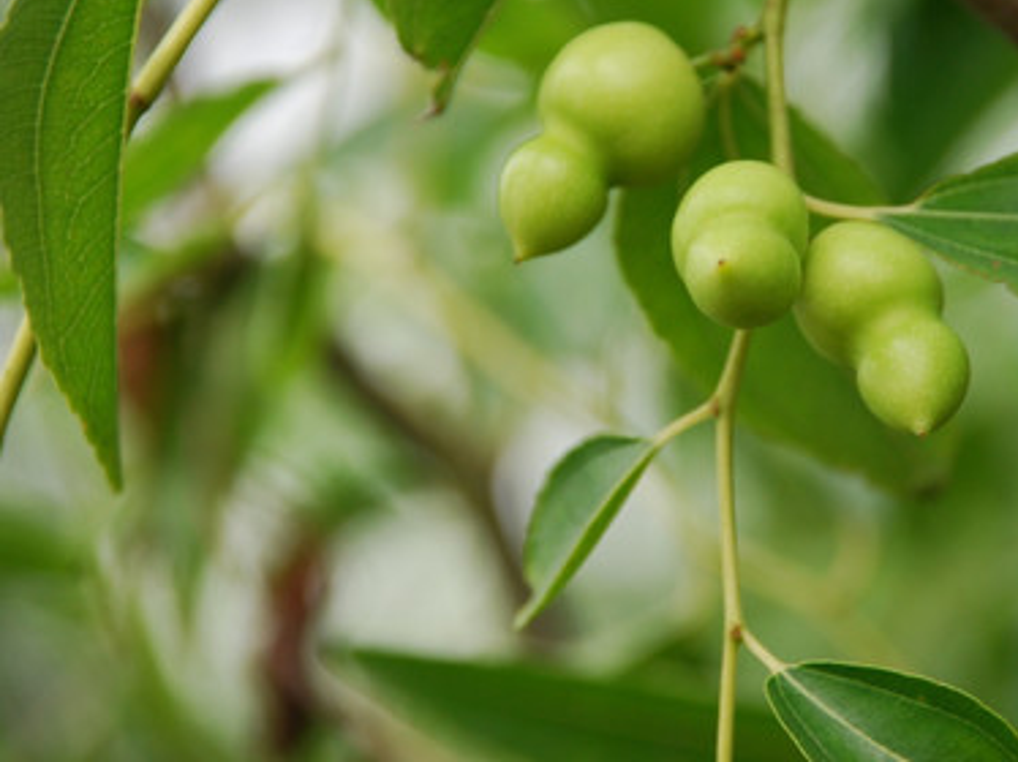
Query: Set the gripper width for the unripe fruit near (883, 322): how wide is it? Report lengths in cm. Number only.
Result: 1.4
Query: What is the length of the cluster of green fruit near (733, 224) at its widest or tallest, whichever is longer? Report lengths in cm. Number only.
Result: 5.5
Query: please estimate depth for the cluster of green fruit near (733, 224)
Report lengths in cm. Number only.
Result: 25.0
